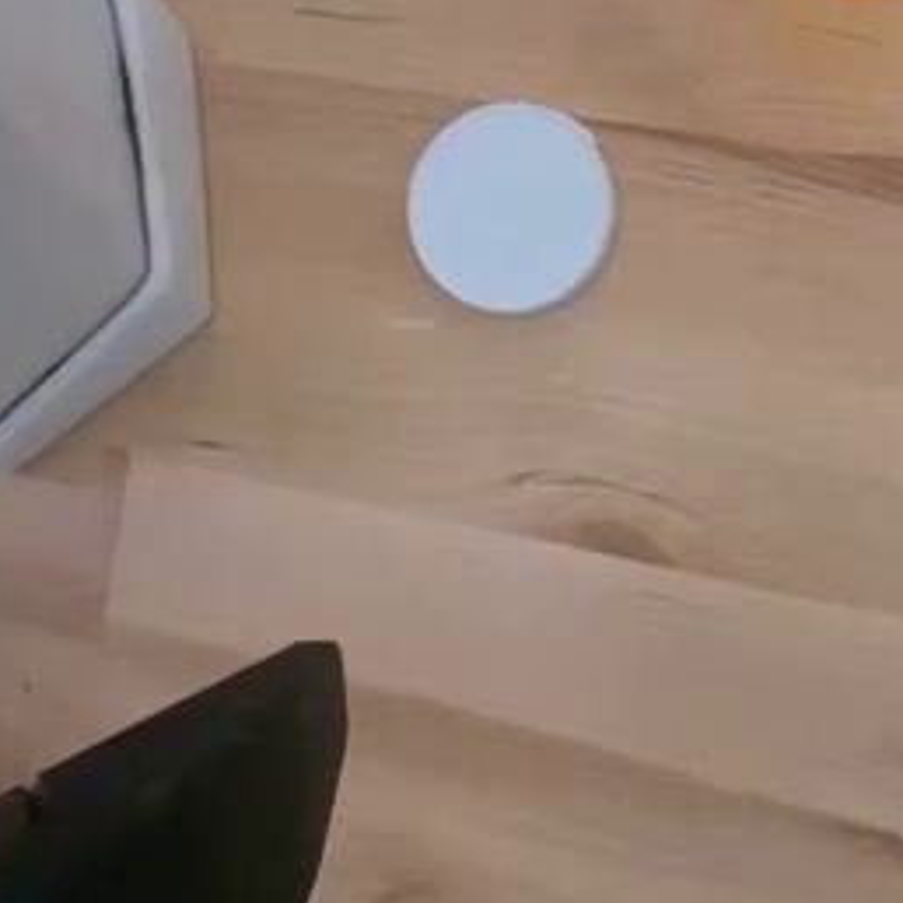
### If I'm looking through this camera, how far away is the round white cap? (in centimetres) No need to be exact.
25 cm

### will need to grip the round white cap, how wide is it
(in centimetres) No need to be exact.
5 cm

